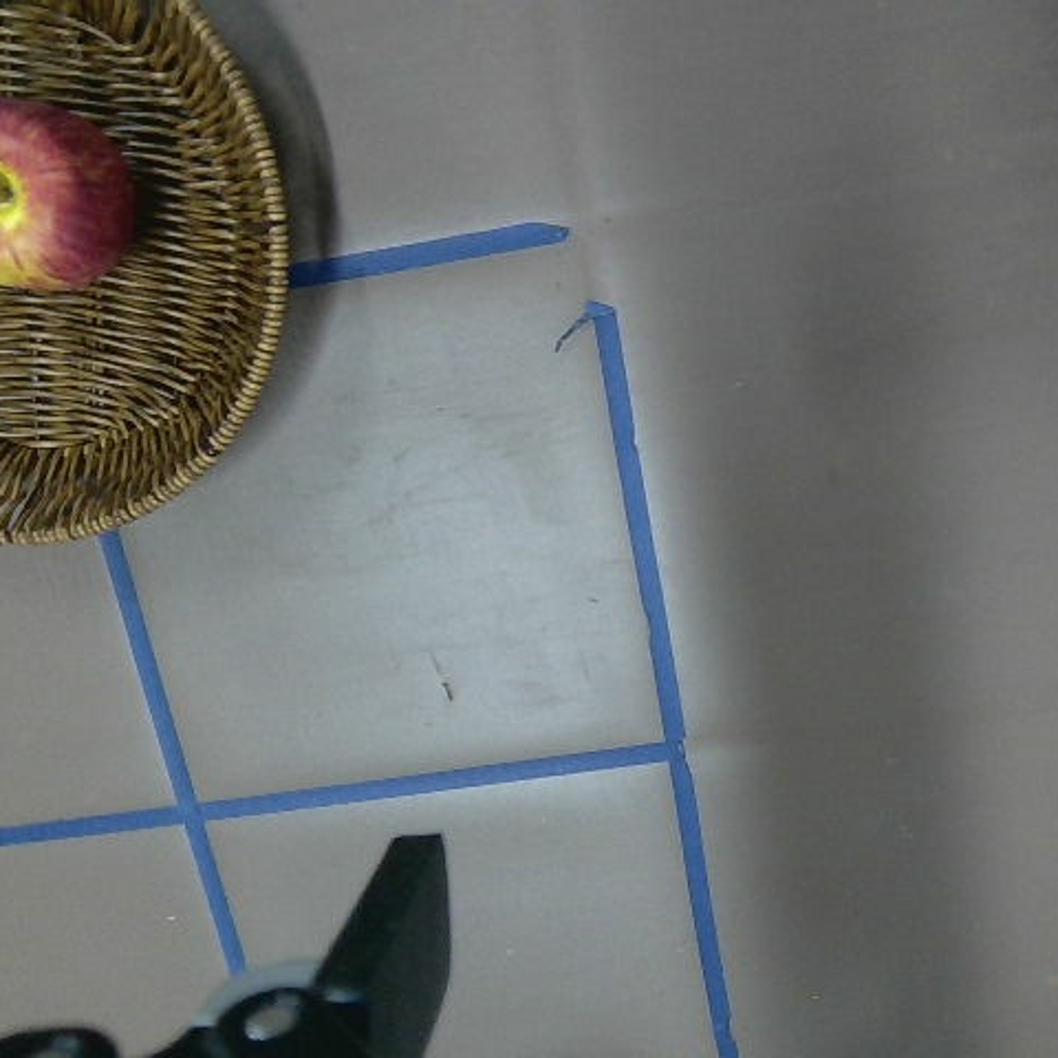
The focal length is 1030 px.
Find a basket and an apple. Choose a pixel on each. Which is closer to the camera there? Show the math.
Basket: at (91, 397), depth ≈ 43.9 cm
Apple: at (38, 186), depth ≈ 36.1 cm
Compare the depths: 36.1 < 43.9
Closer to the camera: apple
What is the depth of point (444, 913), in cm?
13.4
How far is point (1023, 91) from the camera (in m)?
0.41
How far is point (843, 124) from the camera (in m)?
0.41
